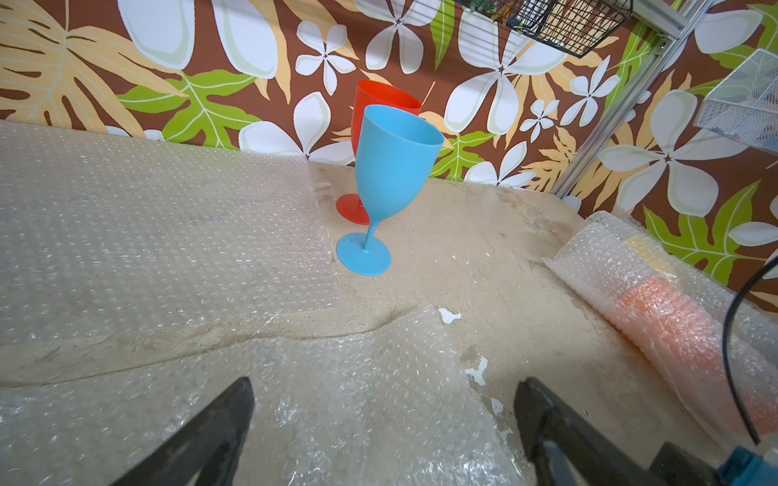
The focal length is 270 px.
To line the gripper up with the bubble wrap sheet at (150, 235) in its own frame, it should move 24.8 cm left and 3.7 cm down.
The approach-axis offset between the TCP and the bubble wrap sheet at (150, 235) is 19.5 cm.
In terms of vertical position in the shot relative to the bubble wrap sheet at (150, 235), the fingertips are further down.
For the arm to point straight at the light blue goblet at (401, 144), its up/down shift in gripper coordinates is 5.1 cm up.
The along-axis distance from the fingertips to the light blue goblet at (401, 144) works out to 17.9 cm.
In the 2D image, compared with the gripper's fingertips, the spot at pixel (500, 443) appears lower.
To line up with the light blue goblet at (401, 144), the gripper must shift right.
